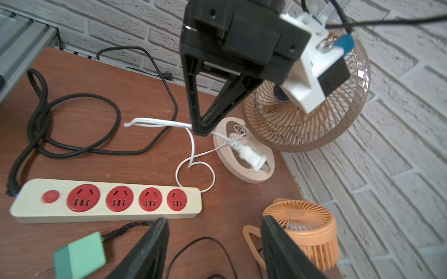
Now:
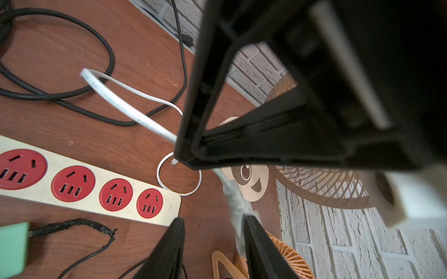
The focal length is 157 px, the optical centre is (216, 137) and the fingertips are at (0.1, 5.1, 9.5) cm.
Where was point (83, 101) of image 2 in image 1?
[108, 146]
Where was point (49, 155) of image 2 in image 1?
[98, 184]
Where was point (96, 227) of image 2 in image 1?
[144, 223]
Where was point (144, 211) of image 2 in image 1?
[174, 206]
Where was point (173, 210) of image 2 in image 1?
[196, 200]
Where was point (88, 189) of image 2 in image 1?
[130, 200]
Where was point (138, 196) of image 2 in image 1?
[167, 196]
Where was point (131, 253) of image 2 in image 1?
[176, 242]
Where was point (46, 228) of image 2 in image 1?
[111, 233]
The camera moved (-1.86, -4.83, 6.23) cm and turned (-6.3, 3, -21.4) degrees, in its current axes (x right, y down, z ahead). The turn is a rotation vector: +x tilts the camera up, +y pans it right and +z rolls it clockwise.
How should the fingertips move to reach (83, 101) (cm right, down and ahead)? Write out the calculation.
Match in image 1: (108, 146)
Lens distortion: small
With the camera's turn undone = (108, 146) rotated by (6.3, -3, 21.4) degrees = (102, 85)
Shift in x = 102 - 83 = 19 px
Pixels from centre = 102 - 216 = -114 px
Depth = (focal length * move right - pixels from centre * move ahead) / shift = (157 * (-1.86) - (-114) * 6.23) / 19 = (-292.02 - (-710.22)) / 19 = 418.2 / 19 = 22.0 cm
Right of the camera ~ -18.6 cm
Down from the camera ~ -4.6 cm
From the fingertips = (right, down, depth) - fingertips = (-18.6, -4.6, 22.0) - (0.1, 5.1, 9.5) = (-18.7, -9.7, 12.5) cm
Between the fingers? no
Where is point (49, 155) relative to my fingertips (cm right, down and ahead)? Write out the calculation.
Match in image 1: (98, 184)
Lens distortion: small, but non-square pixels can throw off triangulation
Estimated depth ~ 17.3 cm
Right of the camera = (x - centre x) * depth / focal length = (49 - 216) * 17.3 / 157 = -18.4 cm
Down from the camera = (y - centre y) * depth / focal length = (155 - 137) * 17.3 / 157 = 2.0 cm
From the fingertips = (right, down, depth) - fingertips = (-18.4, 2.0, 17.3) - (0.1, 5.1, 9.5) = (-18.5, -3.1, 7.8) cm
Between the fingers? no
